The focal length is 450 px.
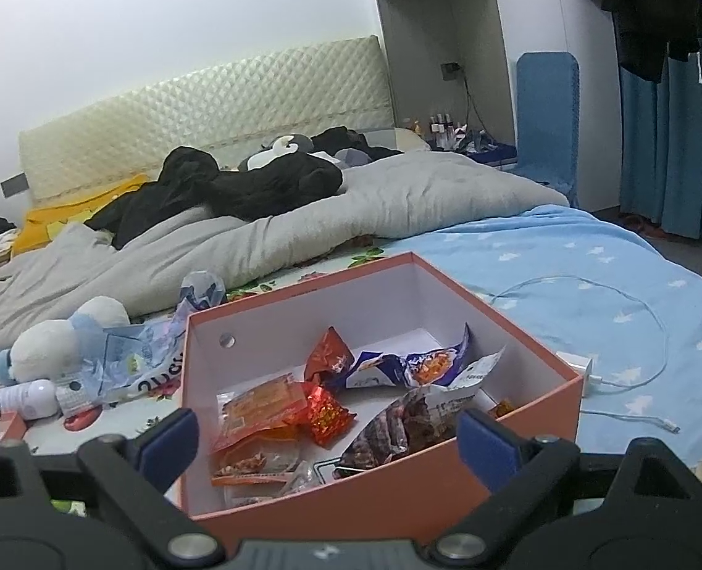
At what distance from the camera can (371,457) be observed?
1.256 ft

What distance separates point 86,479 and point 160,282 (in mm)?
820

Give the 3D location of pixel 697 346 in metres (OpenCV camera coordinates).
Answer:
(0.455, 0.074, 0.470)

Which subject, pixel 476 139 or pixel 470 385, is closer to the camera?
pixel 470 385

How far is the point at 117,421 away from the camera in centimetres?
55.7

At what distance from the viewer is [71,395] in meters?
0.578

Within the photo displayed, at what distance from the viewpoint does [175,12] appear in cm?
180.4

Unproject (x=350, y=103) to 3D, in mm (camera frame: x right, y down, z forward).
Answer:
(5, -874, 2083)

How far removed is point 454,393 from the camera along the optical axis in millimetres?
386

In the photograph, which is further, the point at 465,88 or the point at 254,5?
the point at 465,88

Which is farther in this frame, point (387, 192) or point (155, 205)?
point (155, 205)

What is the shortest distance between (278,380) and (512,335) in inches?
11.79

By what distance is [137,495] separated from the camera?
0.066 metres

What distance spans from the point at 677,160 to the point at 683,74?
1.424 ft

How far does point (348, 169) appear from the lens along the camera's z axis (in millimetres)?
1328

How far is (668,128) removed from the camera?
174.8cm

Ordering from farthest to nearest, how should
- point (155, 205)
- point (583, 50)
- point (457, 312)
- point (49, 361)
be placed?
point (583, 50) > point (155, 205) > point (49, 361) > point (457, 312)

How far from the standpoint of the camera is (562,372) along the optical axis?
1.083 feet

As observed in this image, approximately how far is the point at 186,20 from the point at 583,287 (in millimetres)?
2077

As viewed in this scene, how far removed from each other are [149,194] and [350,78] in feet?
4.131

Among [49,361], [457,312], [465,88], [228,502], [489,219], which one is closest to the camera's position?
[228,502]

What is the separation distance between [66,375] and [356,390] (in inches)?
17.86

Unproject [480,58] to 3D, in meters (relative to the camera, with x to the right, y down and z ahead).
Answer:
(0.628, -1.088, 1.955)
